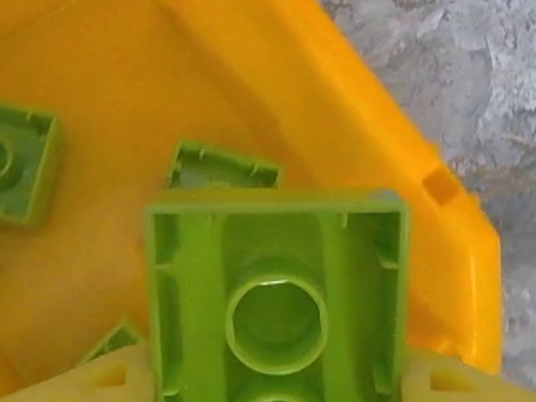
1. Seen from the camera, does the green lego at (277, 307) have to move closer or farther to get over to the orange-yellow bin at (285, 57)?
Farther.
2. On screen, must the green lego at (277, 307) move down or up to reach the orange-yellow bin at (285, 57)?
Up.
